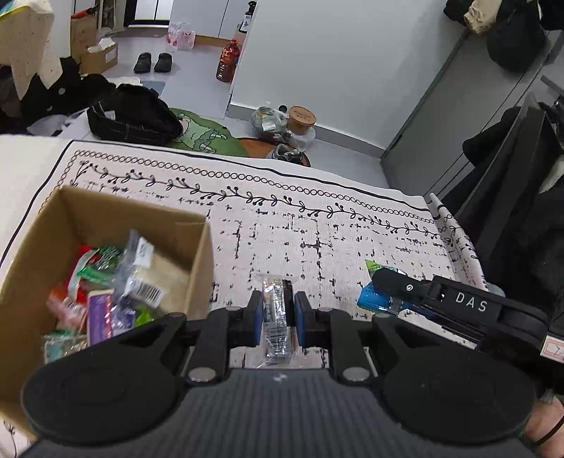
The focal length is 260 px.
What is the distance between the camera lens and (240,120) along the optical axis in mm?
1220

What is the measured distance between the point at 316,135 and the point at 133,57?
1.496m

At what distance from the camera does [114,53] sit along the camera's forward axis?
1.155 m

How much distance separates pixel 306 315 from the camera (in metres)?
0.106

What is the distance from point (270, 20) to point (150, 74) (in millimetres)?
885

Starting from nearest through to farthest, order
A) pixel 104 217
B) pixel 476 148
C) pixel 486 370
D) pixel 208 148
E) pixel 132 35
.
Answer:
1. pixel 486 370
2. pixel 104 217
3. pixel 476 148
4. pixel 208 148
5. pixel 132 35

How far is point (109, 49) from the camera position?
108.9cm

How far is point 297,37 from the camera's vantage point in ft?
2.965

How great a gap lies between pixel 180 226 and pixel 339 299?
0.194m

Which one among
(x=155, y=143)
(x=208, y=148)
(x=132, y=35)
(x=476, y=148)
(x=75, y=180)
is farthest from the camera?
(x=132, y=35)

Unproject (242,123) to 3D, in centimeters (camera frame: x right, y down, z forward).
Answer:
(-18.3, -55.1, 120.7)

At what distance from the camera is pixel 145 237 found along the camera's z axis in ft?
0.690

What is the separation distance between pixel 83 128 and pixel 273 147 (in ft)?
2.653

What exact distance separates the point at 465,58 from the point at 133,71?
74.37 inches

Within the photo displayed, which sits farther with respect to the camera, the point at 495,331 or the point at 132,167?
the point at 132,167

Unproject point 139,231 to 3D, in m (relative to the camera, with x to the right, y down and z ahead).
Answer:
(-0.122, -0.003, 0.205)

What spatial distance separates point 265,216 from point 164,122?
0.809 meters

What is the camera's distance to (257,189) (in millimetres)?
347

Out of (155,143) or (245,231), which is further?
(155,143)

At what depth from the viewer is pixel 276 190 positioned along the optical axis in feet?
1.160

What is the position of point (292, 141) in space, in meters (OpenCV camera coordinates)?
(0.058, -0.437, 1.162)

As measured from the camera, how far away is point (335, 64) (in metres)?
1.002

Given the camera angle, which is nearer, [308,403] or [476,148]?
[308,403]
